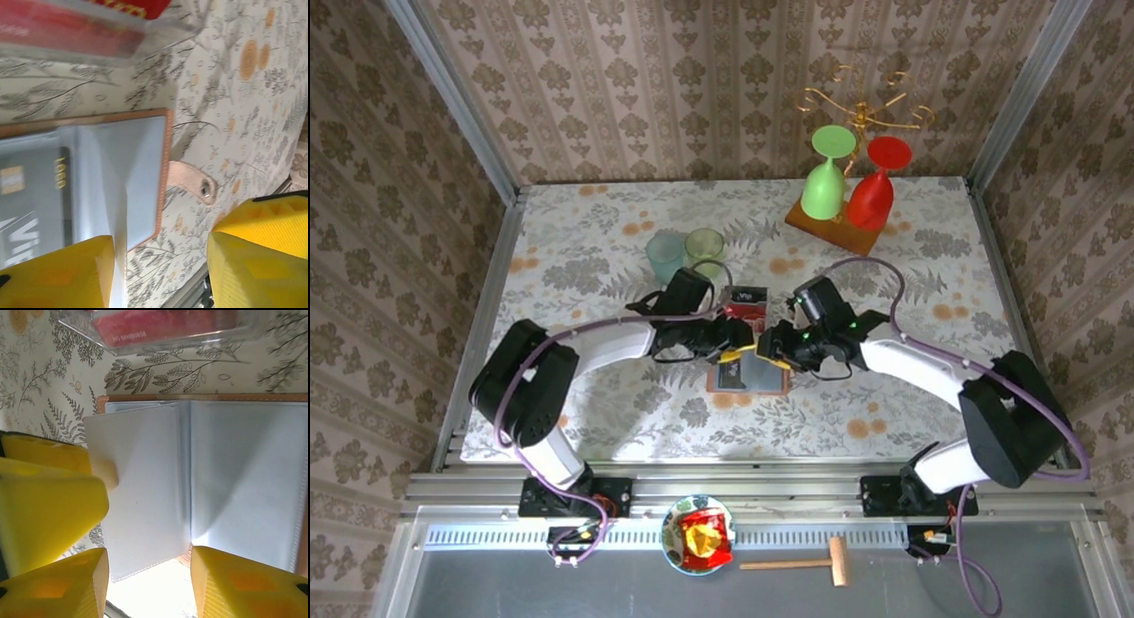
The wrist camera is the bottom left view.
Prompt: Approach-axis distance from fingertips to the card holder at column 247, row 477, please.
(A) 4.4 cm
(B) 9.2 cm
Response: A

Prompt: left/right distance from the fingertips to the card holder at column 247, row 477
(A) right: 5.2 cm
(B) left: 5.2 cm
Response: A

